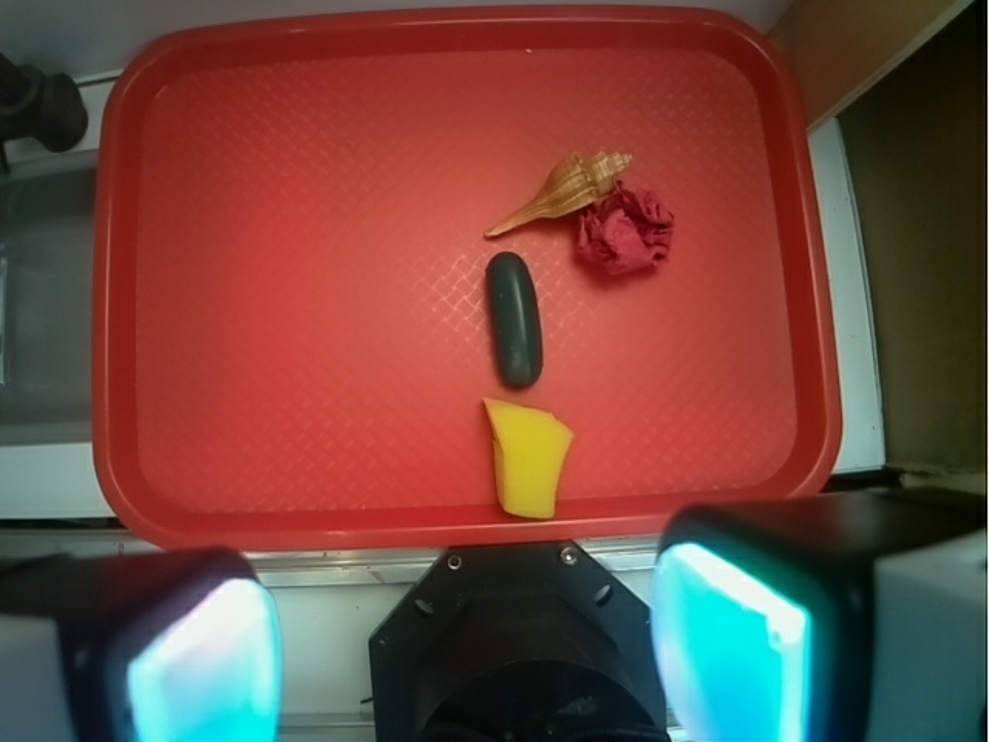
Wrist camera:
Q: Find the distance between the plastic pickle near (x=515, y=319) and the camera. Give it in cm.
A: 26.1
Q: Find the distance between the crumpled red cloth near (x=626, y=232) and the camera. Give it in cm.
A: 24.7
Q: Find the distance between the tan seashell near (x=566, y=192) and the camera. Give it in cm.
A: 25.7
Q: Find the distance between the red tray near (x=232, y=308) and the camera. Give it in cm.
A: 27.4
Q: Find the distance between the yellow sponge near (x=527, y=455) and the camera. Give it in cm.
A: 24.6
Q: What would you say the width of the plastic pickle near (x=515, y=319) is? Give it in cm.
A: 2.6
